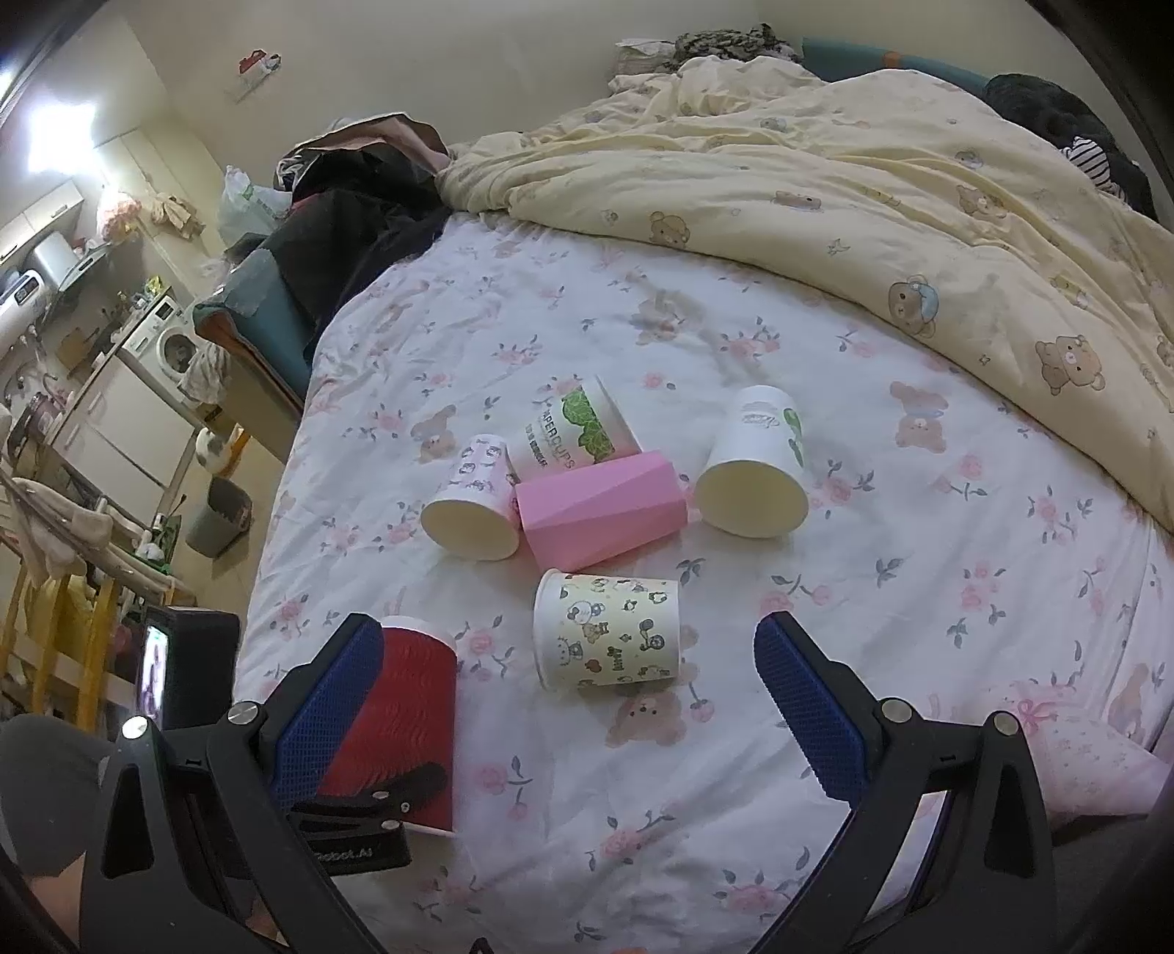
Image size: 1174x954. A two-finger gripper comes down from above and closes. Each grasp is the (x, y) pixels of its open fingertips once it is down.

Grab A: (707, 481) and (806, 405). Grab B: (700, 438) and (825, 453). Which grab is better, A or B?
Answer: B

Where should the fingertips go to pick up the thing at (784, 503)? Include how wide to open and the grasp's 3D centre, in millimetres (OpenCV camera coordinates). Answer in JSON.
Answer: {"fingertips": [[693, 456], [823, 448]], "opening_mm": 84, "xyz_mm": [116, -22, 261]}

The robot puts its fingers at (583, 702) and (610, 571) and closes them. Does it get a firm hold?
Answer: Yes

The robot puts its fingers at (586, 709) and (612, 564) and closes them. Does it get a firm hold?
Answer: Yes

